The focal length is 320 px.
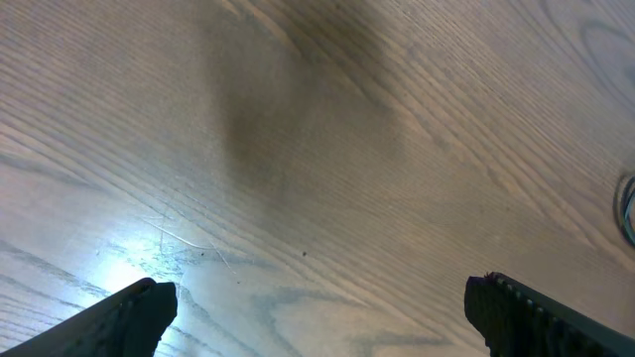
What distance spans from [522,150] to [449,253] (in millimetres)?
154

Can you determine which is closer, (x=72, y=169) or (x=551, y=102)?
(x=72, y=169)

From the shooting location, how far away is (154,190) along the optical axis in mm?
257

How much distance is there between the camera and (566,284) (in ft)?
1.310

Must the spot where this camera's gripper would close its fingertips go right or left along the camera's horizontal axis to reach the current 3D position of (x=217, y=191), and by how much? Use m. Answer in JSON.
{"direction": "left", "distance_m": 0.085}

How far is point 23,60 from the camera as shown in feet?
0.756

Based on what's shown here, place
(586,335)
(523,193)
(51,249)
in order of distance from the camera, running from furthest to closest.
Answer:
1. (523,193)
2. (51,249)
3. (586,335)

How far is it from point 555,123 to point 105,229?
48.9 centimetres

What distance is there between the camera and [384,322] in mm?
321

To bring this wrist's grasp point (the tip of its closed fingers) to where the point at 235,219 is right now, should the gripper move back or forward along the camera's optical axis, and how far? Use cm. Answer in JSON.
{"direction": "forward", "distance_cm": 18.1}

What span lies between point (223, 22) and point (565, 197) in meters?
0.437

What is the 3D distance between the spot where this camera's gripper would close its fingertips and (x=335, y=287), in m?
0.221

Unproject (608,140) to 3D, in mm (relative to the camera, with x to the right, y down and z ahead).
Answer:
(382, -52, 422)

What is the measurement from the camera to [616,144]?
42.6 cm

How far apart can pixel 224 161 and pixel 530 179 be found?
348 millimetres

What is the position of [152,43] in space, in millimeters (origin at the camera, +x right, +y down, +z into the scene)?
(-134, -109, 256)

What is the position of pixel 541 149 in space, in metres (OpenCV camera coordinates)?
(0.267, -0.036, 0.385)

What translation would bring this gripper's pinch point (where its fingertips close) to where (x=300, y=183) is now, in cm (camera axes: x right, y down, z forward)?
(-1.7, -3.0, 19.8)

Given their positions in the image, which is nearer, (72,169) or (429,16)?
(72,169)

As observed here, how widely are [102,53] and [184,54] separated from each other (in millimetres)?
59

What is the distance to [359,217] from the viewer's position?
31.2 cm

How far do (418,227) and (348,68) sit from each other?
6.84 inches

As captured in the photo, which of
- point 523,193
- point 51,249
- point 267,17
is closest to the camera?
point 51,249

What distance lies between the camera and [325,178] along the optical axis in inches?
11.86

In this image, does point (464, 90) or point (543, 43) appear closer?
point (464, 90)

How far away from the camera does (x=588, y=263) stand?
1.350 feet

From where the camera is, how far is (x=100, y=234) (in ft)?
0.806
